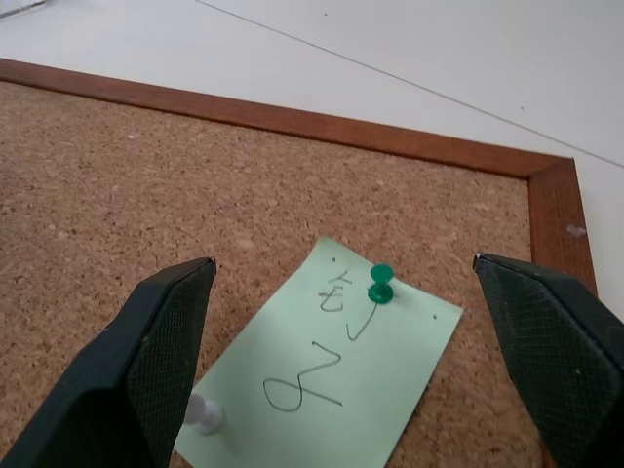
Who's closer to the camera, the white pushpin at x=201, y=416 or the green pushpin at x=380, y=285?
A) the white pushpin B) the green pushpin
A) the white pushpin
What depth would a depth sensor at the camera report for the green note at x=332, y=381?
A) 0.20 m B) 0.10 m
B) 0.10 m
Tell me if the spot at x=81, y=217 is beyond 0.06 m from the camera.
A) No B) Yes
B) Yes
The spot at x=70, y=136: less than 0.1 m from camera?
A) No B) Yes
A) No
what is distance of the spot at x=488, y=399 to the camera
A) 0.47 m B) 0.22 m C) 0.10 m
C) 0.10 m
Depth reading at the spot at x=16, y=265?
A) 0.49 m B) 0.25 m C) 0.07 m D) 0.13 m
D) 0.13 m
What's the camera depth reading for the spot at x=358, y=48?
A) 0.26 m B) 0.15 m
A) 0.26 m
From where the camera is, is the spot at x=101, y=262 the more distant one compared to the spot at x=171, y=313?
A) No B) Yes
B) Yes
